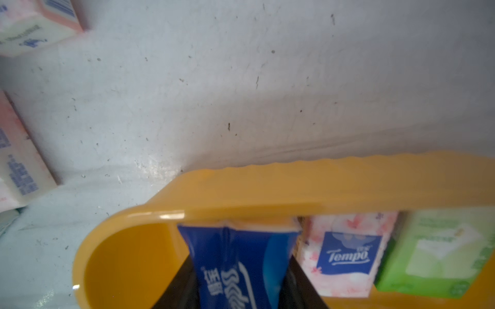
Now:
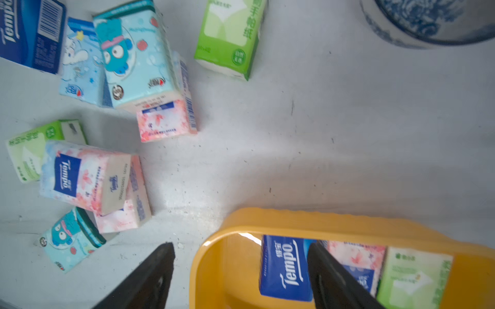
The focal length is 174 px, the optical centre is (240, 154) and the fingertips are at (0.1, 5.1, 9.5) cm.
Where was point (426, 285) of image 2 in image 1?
[469, 243]
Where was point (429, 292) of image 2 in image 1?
[471, 252]
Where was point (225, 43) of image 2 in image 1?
out of view
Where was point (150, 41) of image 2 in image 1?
out of view
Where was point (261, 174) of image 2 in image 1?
[213, 100]
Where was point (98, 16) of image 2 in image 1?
out of view
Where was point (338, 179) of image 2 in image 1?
[340, 98]
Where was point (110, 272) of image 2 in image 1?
[33, 261]
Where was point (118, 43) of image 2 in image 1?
out of view
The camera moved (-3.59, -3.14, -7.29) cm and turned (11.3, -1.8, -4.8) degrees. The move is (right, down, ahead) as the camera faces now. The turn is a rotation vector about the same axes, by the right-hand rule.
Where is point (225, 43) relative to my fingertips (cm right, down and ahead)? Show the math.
In image 1: out of view, so can't triangulate
Depth ≈ 15.4 cm
Right of the camera ≈ -1.3 cm
Down from the camera ≈ -9.2 cm
Offset = (right, down, depth) - fingertips = (-1.3, -9.2, 15.4) - (0.1, 5.1, 9.5) = (-1.4, -14.3, 5.9) cm
If I closed now, would that point be between the fingertips? no
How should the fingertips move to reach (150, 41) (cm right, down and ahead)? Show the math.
In image 1: out of view, so can't triangulate
Depth ≈ 13.8 cm
Right of the camera ≈ -7.2 cm
Down from the camera ≈ -8.4 cm
Offset = (right, down, depth) - fingertips = (-7.2, -8.4, 13.8) - (0.1, 5.1, 9.5) = (-7.3, -13.5, 4.3) cm
If I closed now, would that point be between the fingertips? no
